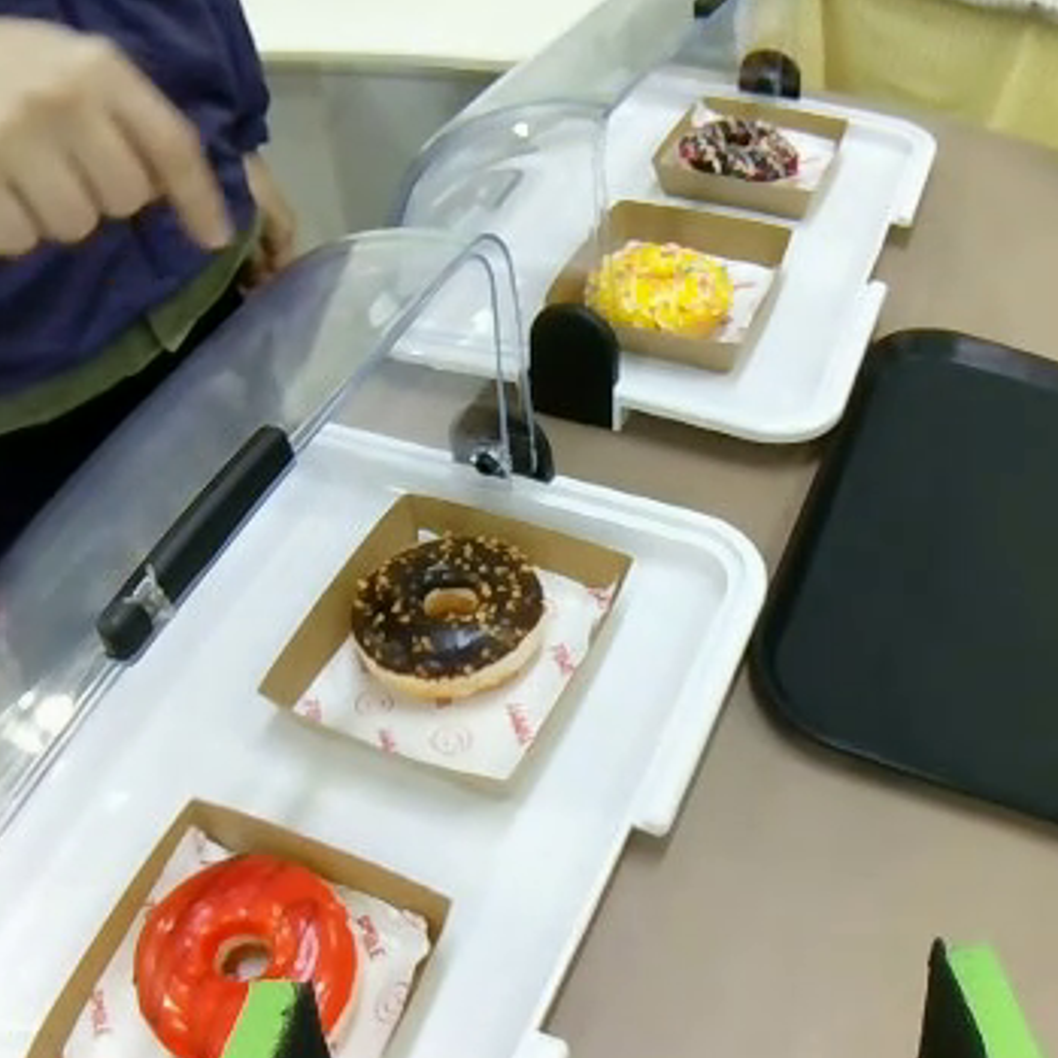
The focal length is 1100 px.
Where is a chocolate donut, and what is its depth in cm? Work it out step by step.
Location: (450, 613)
Edges: (353, 618), (541, 618)
Apparent span = 541 − 353 = 188 px
Physical span ≈ 9.0 cm
Distance = focal length × physical span / apparent span = 1100 × 9.0 / 188 = 52.7 cm
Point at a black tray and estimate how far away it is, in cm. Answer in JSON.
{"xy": [1014, 613], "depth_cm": 53.5}
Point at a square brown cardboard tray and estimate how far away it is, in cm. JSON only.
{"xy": [241, 832], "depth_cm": 45.4}
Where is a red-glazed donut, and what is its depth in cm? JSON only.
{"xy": [247, 914], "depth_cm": 41.8}
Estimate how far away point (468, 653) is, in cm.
50.4
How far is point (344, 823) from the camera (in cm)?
48.5
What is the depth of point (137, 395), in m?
0.79
